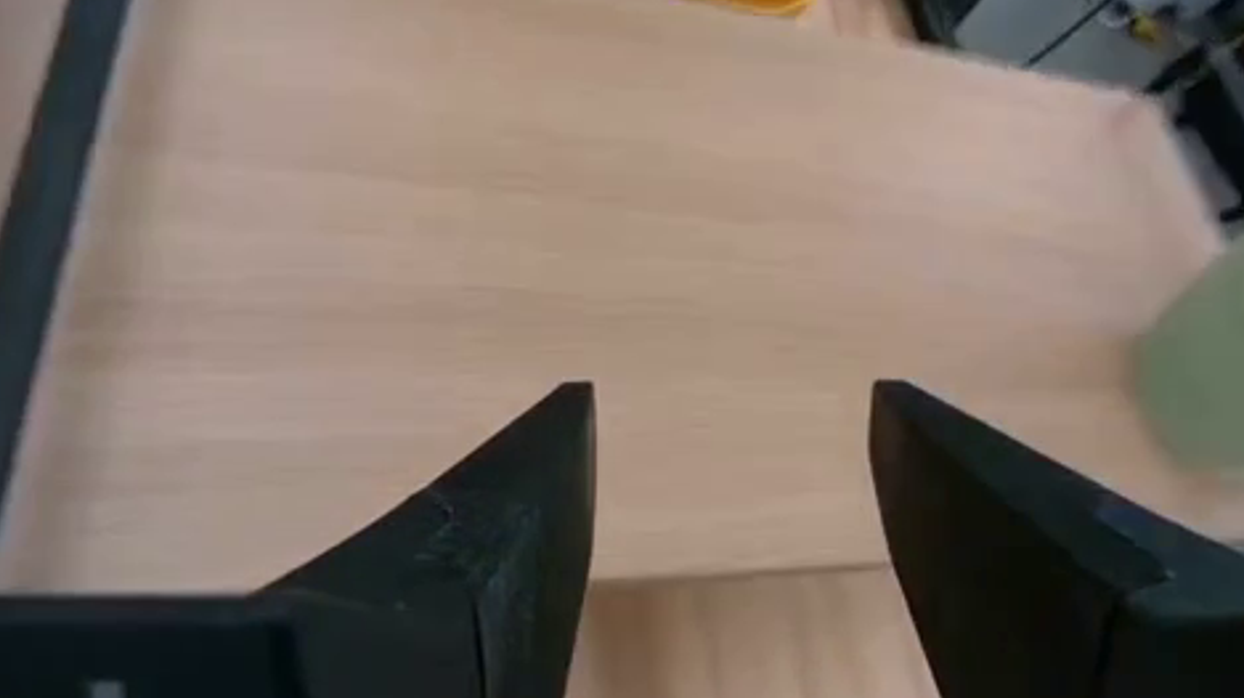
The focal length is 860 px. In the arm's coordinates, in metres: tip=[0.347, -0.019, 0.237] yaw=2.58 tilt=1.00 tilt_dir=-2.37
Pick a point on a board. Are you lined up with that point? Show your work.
Board: pixel (614, 181)
Going straight down, the gripper lands at: (545, 591)
Error right in the image ≈ 0.011 m
Error up in the image ≈ 0.118 m
Image right, in the arm's axes = (cos(yaw), sin(yaw)) = (cos(2.58), sin(2.58)) = (-0.846, 0.533)
Image up, in the arm's axes = (-sin(yaw), cos(yaw)) = (-0.533, -0.846)
Move = error right × image right + error up × image up = 0.011 × (-0.846, 0.533) + 0.118 × (-0.533, -0.846) = (-0.072, -0.094) m
Target = tip + move = (0.347, -0.019) + (-0.072, -0.094) = (0.275, -0.113) m
Length of the move = √((-0.072)² + (-0.094)²) = 0.118 m
Lined up (within 0.02 m)? 0.118 ≥ 0.02, so no
